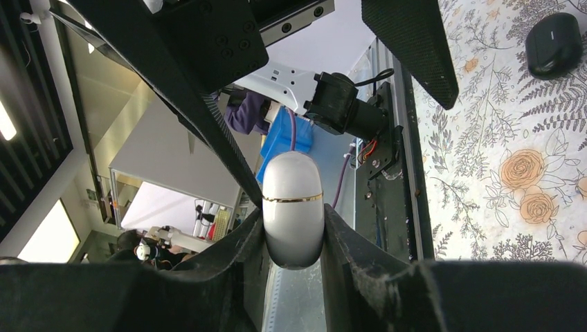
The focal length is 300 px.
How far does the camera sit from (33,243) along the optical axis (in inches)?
141.83

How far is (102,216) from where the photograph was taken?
15.626ft

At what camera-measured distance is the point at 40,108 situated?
9.753 ft

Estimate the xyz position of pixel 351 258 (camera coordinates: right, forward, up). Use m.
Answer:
(0.014, 0.076, -0.023)

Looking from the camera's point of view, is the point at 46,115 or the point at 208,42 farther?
the point at 46,115

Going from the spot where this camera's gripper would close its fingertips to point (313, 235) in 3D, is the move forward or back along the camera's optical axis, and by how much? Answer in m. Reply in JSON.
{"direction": "back", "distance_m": 0.045}

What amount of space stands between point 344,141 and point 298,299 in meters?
0.362

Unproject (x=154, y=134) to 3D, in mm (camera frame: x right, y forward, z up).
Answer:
(-1144, 2408, 282)

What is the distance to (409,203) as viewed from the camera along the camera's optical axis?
0.406m

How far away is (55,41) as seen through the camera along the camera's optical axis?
262.1 cm

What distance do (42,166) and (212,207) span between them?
2.341m

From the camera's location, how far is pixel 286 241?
0.103 metres

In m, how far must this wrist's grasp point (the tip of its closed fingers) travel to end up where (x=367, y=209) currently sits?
0.364

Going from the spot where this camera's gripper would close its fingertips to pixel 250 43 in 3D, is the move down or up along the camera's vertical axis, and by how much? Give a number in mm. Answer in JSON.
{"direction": "up", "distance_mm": 83}

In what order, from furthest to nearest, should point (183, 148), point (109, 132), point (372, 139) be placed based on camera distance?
point (109, 132) > point (183, 148) > point (372, 139)

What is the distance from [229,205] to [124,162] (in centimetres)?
85.2

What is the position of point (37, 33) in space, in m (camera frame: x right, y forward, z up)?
(-2.201, 2.516, 1.154)

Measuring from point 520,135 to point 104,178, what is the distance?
5144mm

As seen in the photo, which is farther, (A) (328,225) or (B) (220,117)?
(B) (220,117)

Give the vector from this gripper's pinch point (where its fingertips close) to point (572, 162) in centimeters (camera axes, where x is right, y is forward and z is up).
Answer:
(22.1, 8.7, 2.3)

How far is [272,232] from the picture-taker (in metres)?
0.104

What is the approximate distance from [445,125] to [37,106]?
3.773m

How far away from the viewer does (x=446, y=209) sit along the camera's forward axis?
1.116 ft

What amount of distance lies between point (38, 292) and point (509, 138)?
360 mm

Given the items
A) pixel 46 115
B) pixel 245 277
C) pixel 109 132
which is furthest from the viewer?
pixel 109 132

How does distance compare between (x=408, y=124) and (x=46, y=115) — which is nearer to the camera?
(x=408, y=124)

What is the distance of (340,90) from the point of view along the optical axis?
1.574ft
